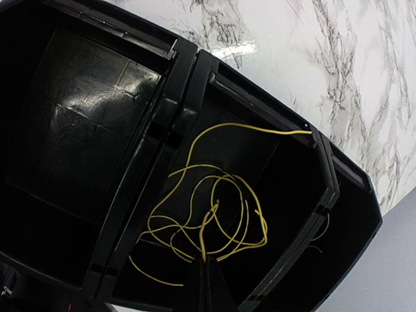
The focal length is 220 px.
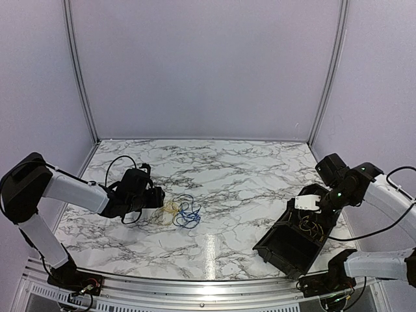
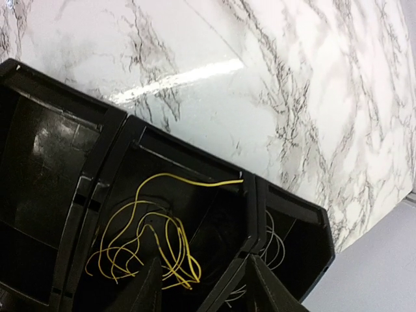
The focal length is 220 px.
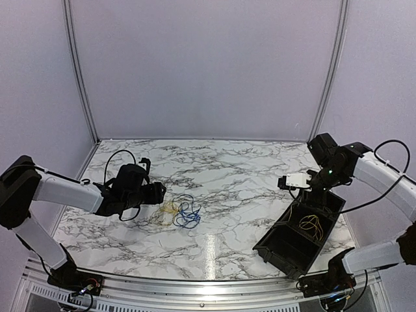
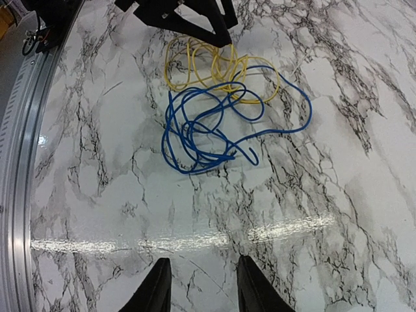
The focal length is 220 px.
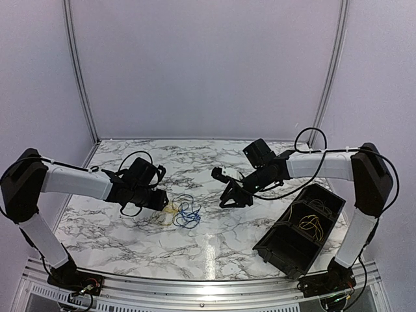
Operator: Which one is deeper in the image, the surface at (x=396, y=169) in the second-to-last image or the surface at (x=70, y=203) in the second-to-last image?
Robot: the surface at (x=70, y=203) in the second-to-last image
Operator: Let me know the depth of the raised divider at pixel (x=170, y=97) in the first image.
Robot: 9.6 cm
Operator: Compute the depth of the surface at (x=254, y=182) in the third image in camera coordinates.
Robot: 19.1 cm
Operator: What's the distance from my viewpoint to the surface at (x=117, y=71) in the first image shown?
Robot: 15.3 cm
